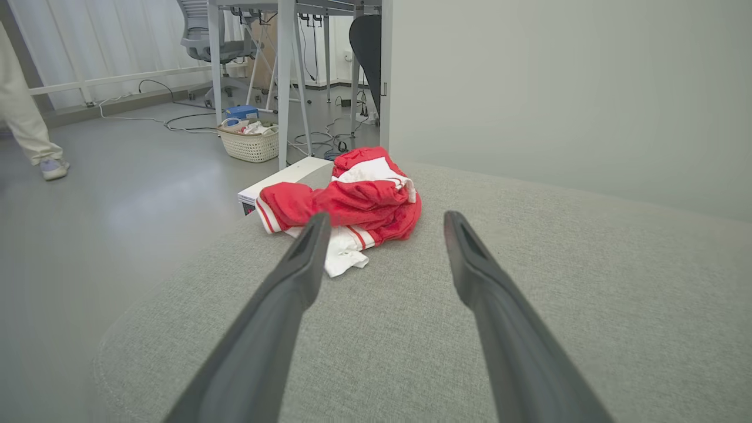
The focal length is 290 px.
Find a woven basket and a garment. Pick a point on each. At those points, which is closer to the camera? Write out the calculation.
Woven basket: at (249, 140), depth ~ 135.1 cm
Garment: at (347, 203), depth ~ 28.9 cm
Compare the depths: 28.9 < 135.1
Answer: garment
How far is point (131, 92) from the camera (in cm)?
230.6
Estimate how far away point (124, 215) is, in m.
1.052
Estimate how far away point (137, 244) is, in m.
0.913
